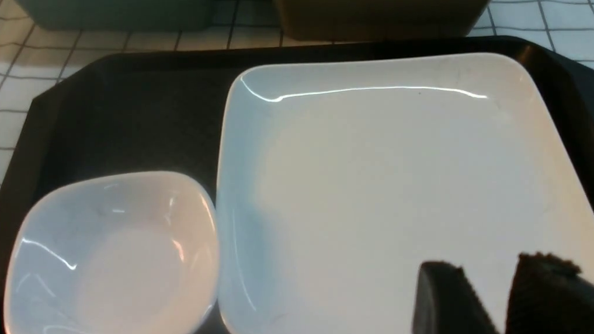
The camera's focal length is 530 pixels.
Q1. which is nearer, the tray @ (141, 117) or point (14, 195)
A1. point (14, 195)

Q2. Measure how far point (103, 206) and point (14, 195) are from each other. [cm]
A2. 6.0

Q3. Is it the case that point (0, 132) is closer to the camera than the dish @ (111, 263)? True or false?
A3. False.

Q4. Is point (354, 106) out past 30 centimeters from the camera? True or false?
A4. True.

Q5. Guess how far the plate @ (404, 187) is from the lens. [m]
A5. 0.390

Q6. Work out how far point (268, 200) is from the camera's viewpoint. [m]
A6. 0.385

